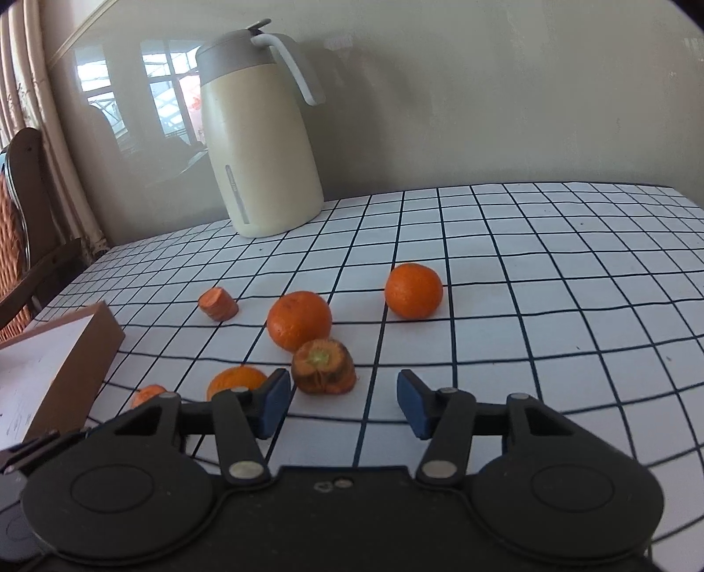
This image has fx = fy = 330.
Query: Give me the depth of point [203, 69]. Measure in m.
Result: 0.300 m.
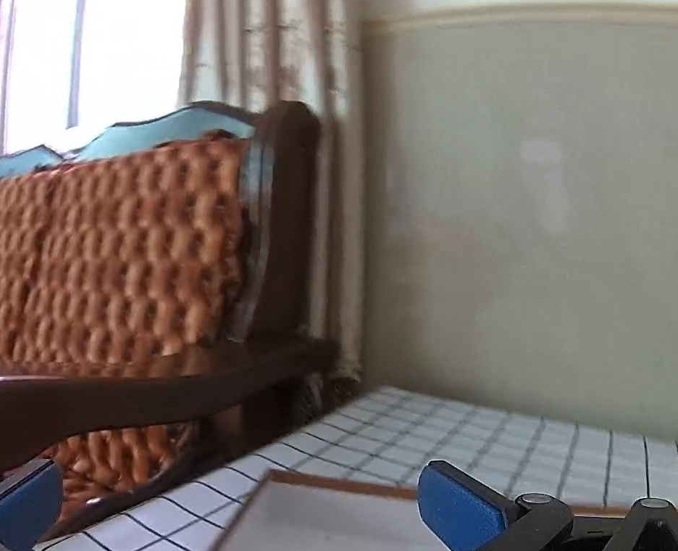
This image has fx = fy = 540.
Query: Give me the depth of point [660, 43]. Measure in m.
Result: 0.594 m.
